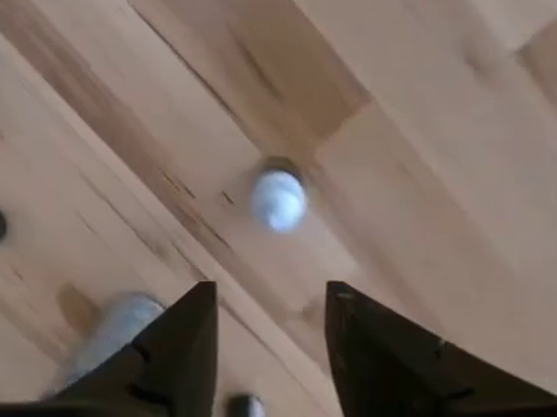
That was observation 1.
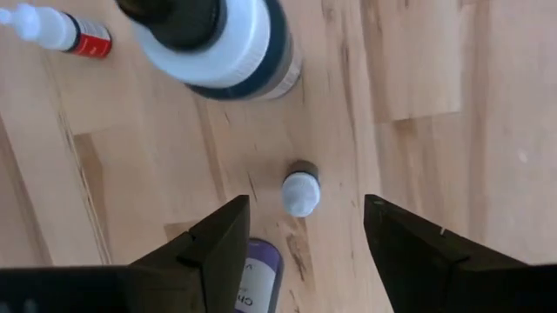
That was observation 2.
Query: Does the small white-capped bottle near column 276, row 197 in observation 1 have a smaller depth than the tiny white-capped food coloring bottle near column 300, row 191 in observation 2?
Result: No
